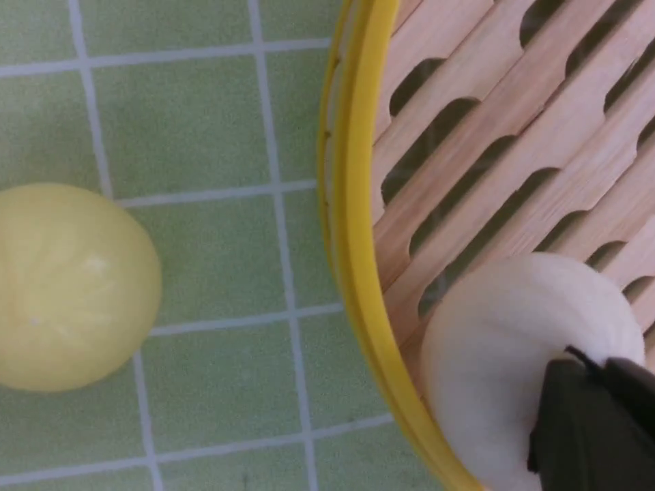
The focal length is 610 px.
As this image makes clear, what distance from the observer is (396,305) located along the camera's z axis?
157 millimetres

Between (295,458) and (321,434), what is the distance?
0.037ft

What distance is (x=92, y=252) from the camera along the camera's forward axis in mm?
148

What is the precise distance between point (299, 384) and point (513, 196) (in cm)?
8.7

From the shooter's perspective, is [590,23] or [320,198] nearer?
[590,23]

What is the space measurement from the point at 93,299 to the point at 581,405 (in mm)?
110

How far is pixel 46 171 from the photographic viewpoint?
0.176m

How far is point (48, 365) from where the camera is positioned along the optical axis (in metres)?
0.149

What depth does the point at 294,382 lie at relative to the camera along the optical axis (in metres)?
0.193

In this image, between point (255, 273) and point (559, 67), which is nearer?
point (559, 67)

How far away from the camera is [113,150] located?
0.580 feet

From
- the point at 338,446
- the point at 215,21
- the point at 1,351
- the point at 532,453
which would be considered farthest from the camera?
the point at 338,446

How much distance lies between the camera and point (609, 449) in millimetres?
84

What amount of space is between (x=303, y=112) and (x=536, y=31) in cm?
6.7

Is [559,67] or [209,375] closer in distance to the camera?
[559,67]

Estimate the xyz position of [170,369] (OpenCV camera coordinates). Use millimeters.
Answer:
(-47, 38, 189)

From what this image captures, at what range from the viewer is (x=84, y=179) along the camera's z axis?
0.582 feet

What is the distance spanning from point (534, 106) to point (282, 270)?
0.085 m

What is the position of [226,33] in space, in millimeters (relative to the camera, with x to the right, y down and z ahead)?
(-28, -59, 175)

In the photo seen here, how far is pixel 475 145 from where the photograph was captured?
15.4 cm

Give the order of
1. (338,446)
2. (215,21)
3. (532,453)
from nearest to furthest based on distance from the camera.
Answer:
(532,453), (215,21), (338,446)

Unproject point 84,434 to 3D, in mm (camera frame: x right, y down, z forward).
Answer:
(-73, 57, 189)

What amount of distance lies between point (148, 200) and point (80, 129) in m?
0.026
